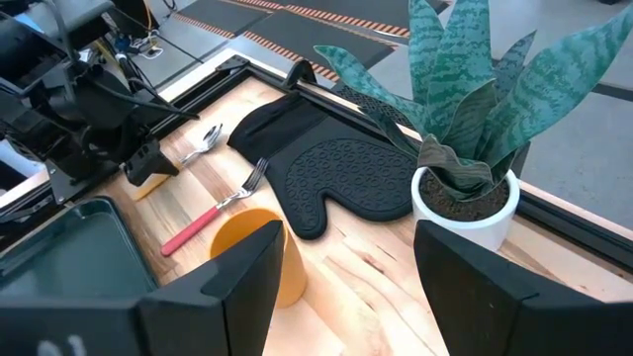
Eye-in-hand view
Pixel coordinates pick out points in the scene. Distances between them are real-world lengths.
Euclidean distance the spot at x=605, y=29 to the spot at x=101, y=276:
58.4 centimeters.
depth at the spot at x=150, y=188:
54.5 centimeters.
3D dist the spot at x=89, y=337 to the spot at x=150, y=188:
57.3 centimeters.
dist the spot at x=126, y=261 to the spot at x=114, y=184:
19.3 centimeters.
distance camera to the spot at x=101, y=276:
44.8 centimeters.
